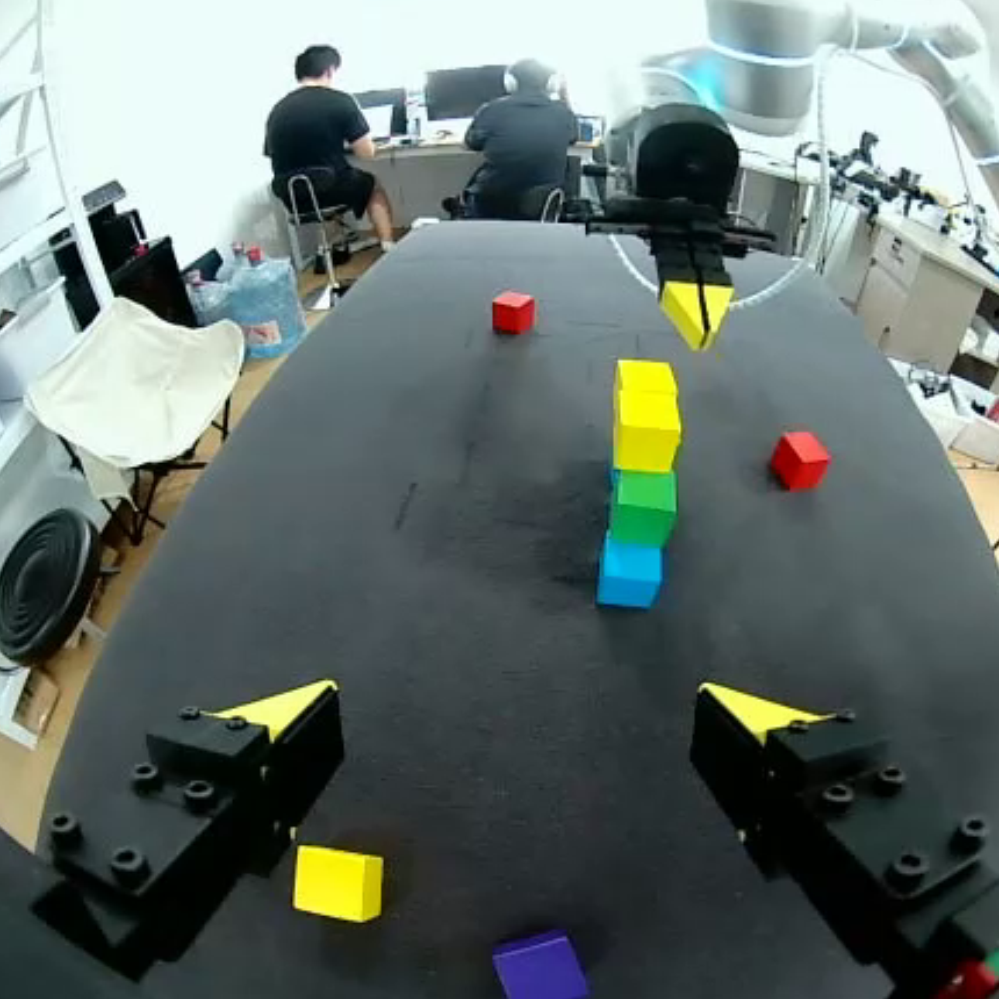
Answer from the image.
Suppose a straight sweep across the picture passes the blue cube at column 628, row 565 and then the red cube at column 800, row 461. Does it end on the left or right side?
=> right
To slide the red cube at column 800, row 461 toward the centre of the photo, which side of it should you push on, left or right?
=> right
